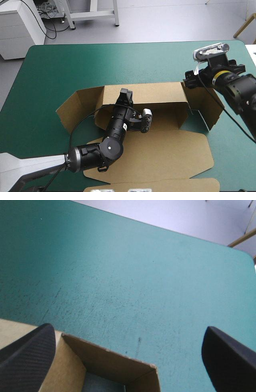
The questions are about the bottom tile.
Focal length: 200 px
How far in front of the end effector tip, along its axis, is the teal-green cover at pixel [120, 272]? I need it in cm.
36.1 centimeters.

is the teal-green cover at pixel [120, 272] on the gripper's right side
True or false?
False.

